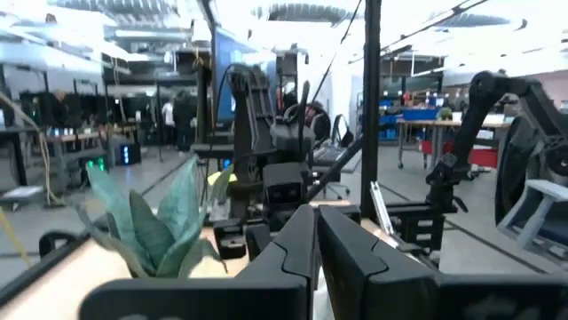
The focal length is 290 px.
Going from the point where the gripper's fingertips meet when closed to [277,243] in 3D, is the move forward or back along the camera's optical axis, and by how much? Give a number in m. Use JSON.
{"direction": "back", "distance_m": 0.036}

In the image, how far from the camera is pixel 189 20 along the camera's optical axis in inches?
185.87

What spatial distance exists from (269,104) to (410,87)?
5.247 metres

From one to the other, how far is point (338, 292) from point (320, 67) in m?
5.224

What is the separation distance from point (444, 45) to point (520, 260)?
13.129 feet

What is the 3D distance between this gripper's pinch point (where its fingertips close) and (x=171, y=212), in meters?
0.275

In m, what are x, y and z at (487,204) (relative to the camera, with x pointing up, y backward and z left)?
(-0.516, -3.596, -2.544)

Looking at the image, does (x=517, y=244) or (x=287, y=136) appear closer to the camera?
(x=287, y=136)

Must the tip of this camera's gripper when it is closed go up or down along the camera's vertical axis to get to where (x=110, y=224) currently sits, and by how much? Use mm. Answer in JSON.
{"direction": "down", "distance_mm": 46}

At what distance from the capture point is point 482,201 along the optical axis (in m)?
3.680

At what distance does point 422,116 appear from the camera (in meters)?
5.021

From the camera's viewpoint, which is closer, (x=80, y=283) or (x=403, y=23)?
(x=80, y=283)

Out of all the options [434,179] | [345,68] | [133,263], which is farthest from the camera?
[345,68]

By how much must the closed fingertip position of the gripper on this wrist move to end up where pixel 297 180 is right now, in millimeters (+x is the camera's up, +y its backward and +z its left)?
(-1, -241, -4)

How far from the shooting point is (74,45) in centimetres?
450.2

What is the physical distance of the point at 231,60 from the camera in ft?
4.648

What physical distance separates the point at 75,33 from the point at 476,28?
6.560 metres

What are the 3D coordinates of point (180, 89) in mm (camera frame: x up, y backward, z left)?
(1244, -4836, 1786)

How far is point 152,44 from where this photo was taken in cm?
486.8

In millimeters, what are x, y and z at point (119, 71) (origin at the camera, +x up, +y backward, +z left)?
(1506, -4695, 2752)

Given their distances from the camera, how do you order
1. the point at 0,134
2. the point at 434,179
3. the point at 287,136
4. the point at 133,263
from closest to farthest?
the point at 133,263 < the point at 287,136 < the point at 434,179 < the point at 0,134

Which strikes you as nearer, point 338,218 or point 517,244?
point 338,218

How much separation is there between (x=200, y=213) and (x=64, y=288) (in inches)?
14.78

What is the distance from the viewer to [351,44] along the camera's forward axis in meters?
4.501

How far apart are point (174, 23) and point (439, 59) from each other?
4604 mm

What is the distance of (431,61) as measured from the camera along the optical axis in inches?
199.52

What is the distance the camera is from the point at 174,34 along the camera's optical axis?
15.926 feet
